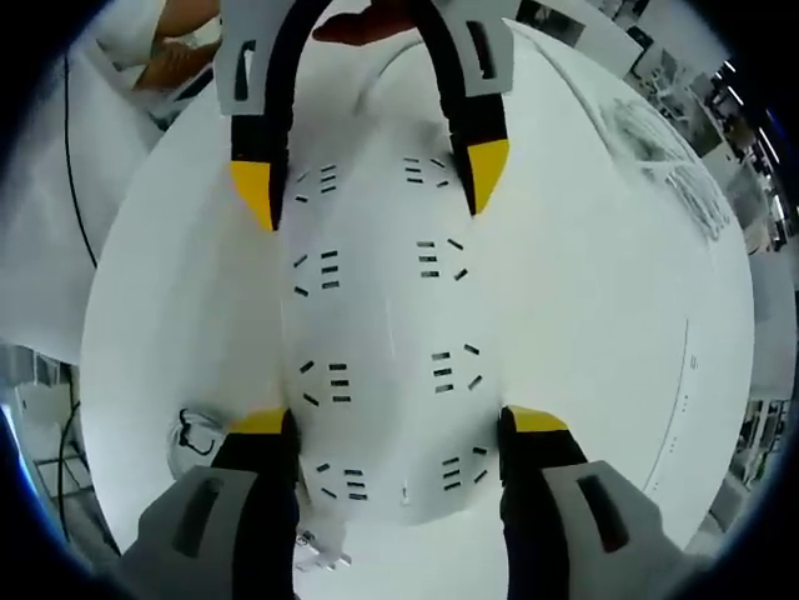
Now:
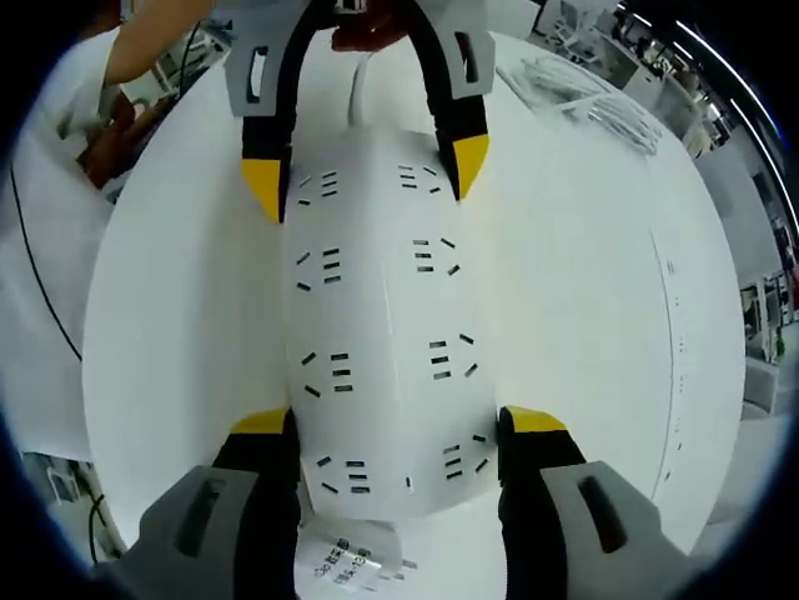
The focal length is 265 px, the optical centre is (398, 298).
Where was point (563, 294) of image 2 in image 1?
[579, 362]
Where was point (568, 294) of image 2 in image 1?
[584, 364]
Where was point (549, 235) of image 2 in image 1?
[588, 296]
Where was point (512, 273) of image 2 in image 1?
[536, 325]
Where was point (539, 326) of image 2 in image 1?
[543, 388]
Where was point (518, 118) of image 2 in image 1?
[596, 158]
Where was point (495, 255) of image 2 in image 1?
[525, 301]
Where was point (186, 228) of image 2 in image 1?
[225, 176]
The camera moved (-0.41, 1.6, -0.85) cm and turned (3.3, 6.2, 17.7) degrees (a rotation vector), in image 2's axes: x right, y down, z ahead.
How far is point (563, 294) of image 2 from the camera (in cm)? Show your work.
Same point in image 1: (579, 362)
Lens distortion: too large to triangulate
Depth by eye ≈ 14.8 cm
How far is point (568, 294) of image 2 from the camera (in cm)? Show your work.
Same point in image 1: (584, 364)
Lens distortion: too large to triangulate
Depth by eye ≈ 14.8 cm
